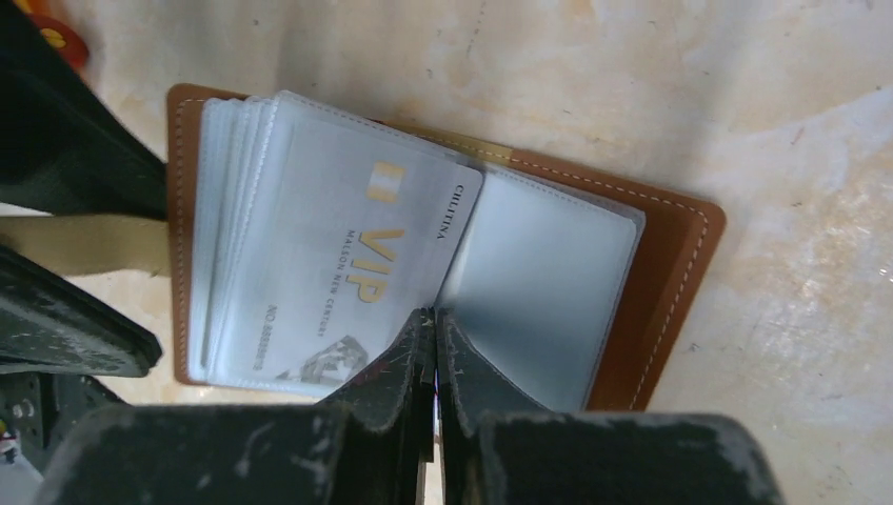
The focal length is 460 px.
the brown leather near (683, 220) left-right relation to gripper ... right
